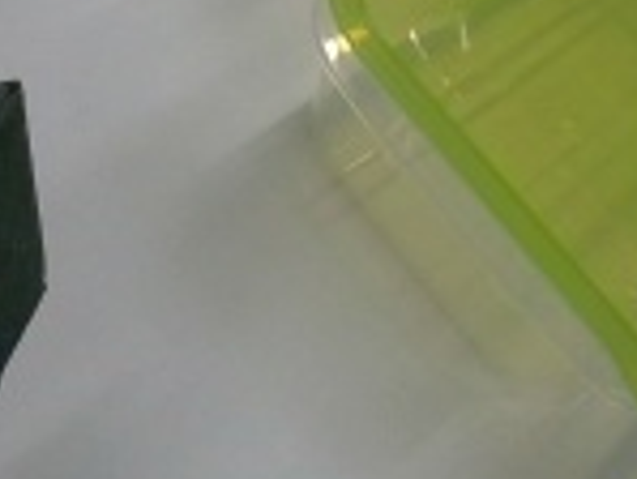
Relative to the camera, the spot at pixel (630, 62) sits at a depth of 25.4 centimetres.
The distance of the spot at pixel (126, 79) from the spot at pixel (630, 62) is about 14.0 centimetres.
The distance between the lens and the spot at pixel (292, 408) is 18.2 centimetres.
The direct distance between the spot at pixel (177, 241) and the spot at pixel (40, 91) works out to 4.2 centimetres.
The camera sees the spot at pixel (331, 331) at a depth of 19.2 centimetres.
